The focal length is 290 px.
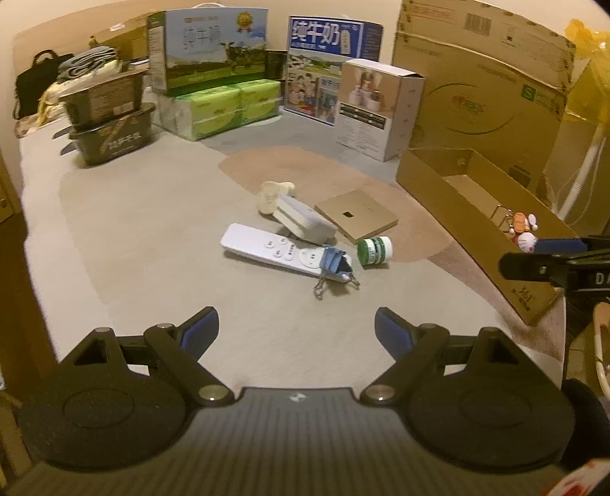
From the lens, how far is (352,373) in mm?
227

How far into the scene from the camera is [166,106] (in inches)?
21.42

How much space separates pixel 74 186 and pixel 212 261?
36.6 centimetres

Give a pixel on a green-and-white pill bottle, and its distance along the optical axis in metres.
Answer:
(374, 250), 0.307 metres

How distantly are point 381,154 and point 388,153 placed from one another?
0.059ft

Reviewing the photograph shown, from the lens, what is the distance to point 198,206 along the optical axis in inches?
15.18

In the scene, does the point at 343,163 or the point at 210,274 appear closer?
the point at 210,274

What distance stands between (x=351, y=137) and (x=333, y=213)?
0.853 feet

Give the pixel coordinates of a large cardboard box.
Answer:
[480, 88]

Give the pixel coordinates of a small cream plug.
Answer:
(271, 195)

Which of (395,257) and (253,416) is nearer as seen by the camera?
(253,416)

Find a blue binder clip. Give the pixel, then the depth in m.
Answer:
(336, 264), 0.273 m

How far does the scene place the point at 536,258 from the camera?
14.3 cm

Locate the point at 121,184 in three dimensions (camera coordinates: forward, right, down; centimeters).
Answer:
(42.1, -30.6, -9.9)

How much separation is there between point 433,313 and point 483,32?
543 mm

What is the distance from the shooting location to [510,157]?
450 mm

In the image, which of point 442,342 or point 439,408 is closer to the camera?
point 439,408

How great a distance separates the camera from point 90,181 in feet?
1.397

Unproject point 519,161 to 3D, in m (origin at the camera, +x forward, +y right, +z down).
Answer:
(0.440, 0.462, -0.165)

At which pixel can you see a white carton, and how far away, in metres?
(381, 107), 0.477 metres

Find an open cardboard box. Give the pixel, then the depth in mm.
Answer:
[450, 198], 367 mm

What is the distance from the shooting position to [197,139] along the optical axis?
0.551m

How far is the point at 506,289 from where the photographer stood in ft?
0.958
